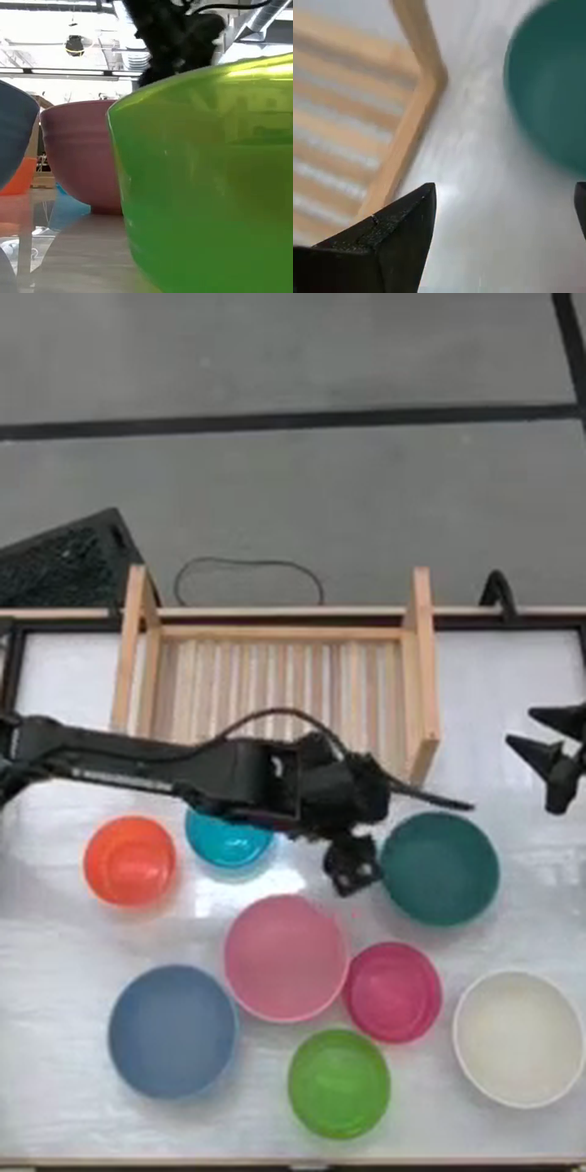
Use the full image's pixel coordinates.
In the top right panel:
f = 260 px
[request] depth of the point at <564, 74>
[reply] 24.0 centimeters or so.
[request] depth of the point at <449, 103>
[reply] 26.1 centimeters or so.
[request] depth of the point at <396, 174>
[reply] 23.2 centimeters or so.
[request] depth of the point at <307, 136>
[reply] 27.2 centimeters or so.
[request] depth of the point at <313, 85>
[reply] 28.6 centimeters or so.
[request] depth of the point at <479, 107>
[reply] 25.5 centimeters or so.
